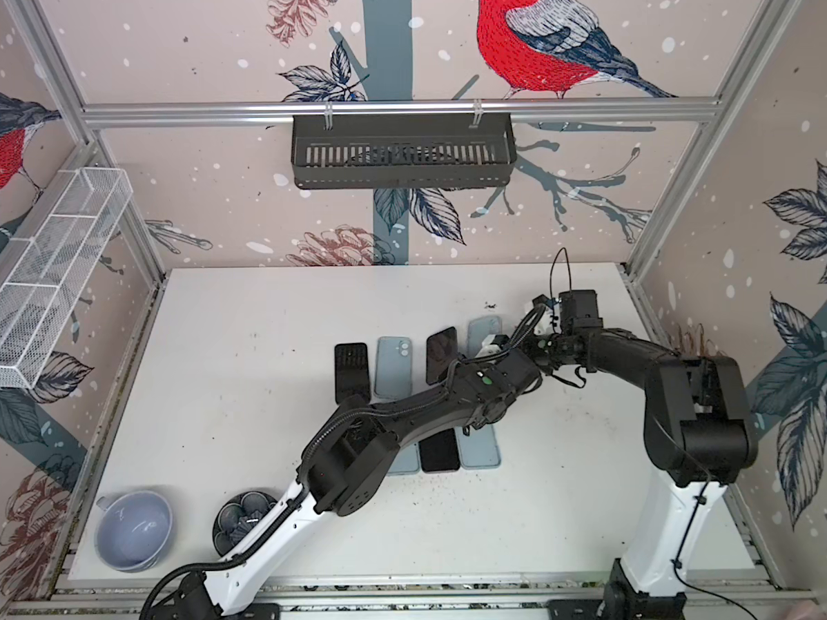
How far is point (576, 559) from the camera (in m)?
0.81
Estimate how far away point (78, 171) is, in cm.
91.6
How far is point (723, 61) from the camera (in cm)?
90.8
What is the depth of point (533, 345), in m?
0.93
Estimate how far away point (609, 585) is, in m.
0.68
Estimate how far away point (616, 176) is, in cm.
110.7
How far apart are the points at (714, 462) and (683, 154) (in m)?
0.76
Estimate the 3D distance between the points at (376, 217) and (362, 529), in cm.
68.7
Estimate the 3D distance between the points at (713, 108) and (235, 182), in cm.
96.9
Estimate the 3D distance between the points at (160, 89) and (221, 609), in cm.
88.0
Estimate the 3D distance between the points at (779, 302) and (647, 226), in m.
0.42
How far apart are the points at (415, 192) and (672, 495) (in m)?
0.79
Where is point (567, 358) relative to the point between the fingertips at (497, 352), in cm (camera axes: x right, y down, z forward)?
6.6, -0.5, -19.8
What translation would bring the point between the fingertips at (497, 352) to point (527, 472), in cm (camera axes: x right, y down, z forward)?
2.5, 20.9, -11.5
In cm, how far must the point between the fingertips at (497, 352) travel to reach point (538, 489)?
27.2
